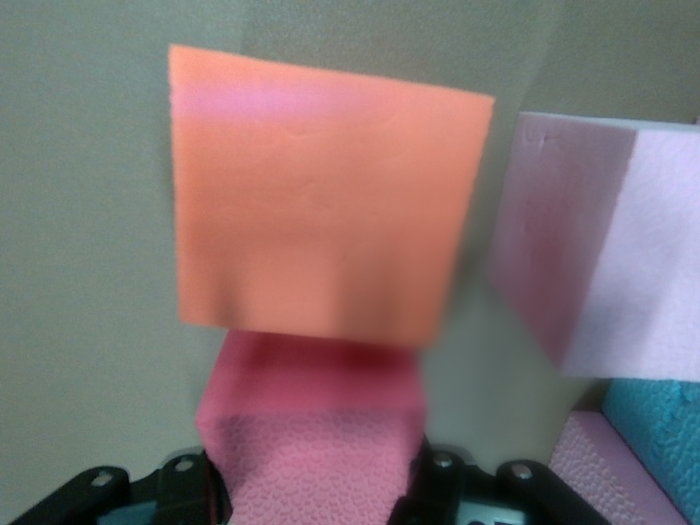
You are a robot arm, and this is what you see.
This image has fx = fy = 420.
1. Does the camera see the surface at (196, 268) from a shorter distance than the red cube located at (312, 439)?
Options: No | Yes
Yes
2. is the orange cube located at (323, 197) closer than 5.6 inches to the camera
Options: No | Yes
Yes
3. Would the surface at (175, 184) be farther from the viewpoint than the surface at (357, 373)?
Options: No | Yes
No
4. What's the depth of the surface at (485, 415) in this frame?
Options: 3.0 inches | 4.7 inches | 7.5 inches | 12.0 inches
7.5 inches
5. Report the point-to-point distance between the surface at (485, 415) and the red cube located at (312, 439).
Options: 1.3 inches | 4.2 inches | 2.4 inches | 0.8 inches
4.2 inches
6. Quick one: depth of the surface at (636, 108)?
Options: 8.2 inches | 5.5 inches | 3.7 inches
5.5 inches
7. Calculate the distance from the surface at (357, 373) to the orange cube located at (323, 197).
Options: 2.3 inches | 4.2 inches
2.3 inches
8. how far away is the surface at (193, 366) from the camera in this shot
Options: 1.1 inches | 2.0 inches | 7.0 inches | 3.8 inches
7.0 inches
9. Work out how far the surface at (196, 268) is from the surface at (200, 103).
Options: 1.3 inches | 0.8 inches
1.3 inches
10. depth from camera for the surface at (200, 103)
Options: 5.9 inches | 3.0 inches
3.0 inches
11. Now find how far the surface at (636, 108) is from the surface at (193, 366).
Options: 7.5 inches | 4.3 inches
7.5 inches
